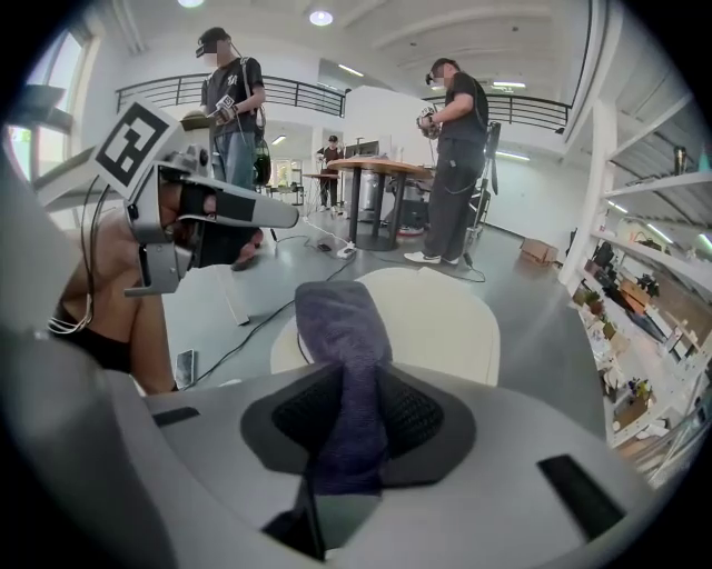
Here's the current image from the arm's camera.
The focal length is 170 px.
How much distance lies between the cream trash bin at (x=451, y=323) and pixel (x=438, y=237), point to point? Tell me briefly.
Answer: 123.4 cm or so.
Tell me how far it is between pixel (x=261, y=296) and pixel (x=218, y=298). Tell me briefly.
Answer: Just about 26.8 cm.
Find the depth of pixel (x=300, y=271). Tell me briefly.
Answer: 111.6 cm or so.
